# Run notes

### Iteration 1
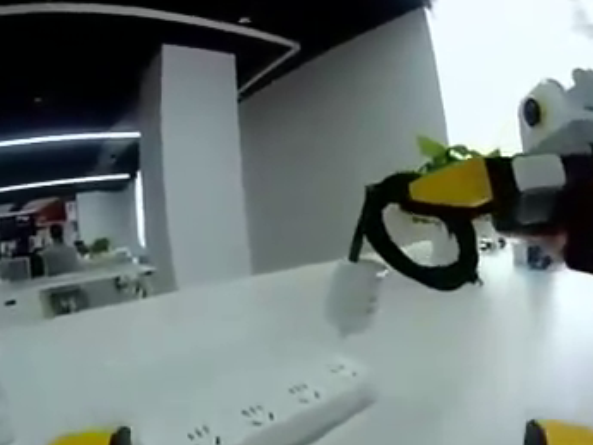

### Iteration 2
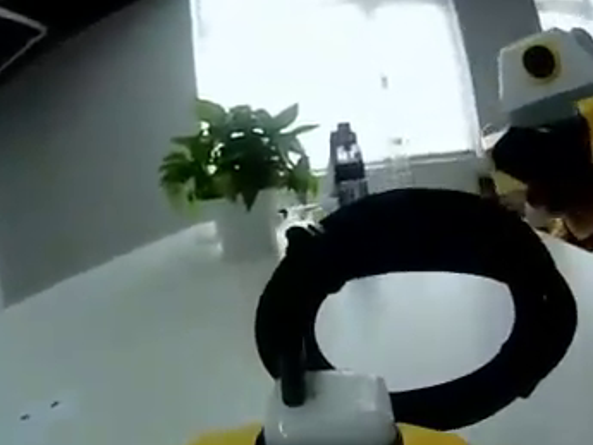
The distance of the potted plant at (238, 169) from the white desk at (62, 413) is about 590 mm.
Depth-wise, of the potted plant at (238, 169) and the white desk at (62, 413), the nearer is the white desk.
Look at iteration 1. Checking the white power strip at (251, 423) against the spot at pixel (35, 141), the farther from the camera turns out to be the spot at pixel (35, 141).
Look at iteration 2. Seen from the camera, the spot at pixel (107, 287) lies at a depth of 690 mm.
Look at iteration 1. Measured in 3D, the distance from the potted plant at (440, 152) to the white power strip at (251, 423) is 940 mm.
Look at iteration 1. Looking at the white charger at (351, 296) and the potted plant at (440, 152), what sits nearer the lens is the white charger.
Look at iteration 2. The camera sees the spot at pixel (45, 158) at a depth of 2454 mm.
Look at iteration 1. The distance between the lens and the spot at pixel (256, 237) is 4073 mm.
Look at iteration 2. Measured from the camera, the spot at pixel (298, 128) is 859 mm away.
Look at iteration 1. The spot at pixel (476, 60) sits 2113 mm from the camera.
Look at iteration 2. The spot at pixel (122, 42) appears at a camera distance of 2254 mm.
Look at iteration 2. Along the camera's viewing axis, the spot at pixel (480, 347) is 244 mm out.
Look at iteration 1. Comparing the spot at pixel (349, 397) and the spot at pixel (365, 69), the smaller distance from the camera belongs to the spot at pixel (349, 397).
